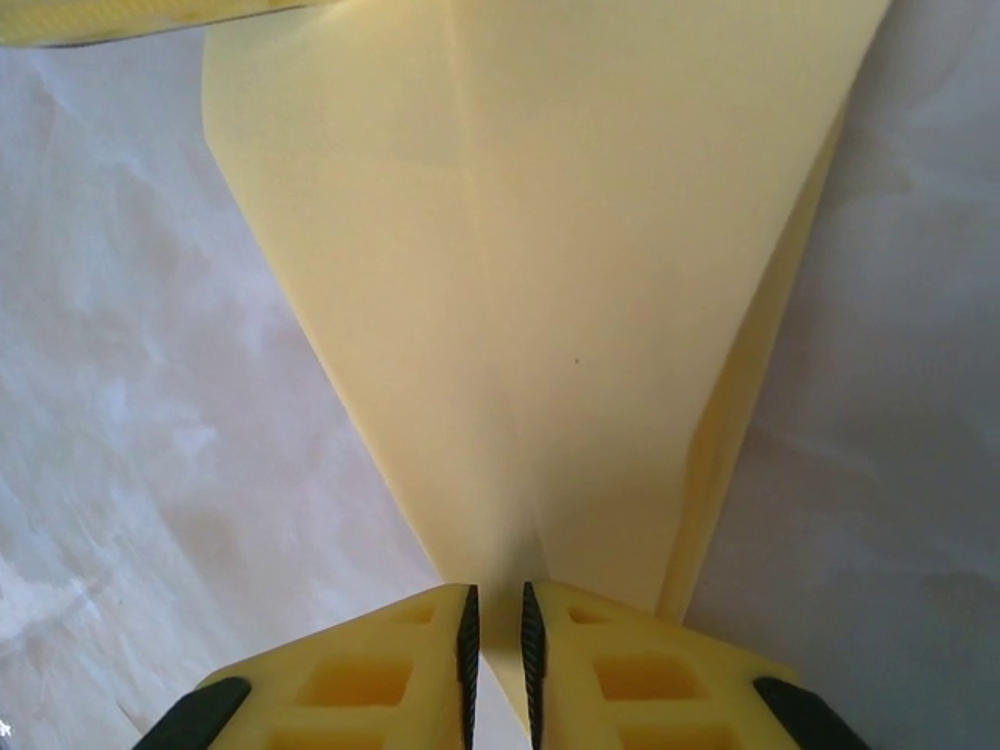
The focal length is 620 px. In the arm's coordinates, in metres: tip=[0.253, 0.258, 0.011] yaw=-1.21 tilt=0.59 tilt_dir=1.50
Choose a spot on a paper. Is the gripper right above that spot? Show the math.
Paper: at (578, 282)
Going straight down, the gripper lands at: (511, 606)
Offset right in the image: about 0.011 m
Offset up in the image: about 0.051 m
Image right, in the arm's axes = (cos(yaw), sin(yaw)) = (cos(-1.21), sin(-1.21)) = (0.353, -0.936)
Image up, in the arm's axes = (-sin(yaw), cos(yaw)) = (0.936, 0.353)
Move = offset right * image right + offset up * image up = 0.011 * (0.353, -0.936) + 0.051 * (0.936, 0.353) = (0.052, 0.008) m
Goal = tip + move = (0.253, 0.258) + (0.052, 0.008) = (0.305, 0.266) m
Distance to move = sqrt(0.052^2 + 0.008^2) = 0.053 m
Lined up (within 0.02 m)? 0.053 >= 0.02, so no
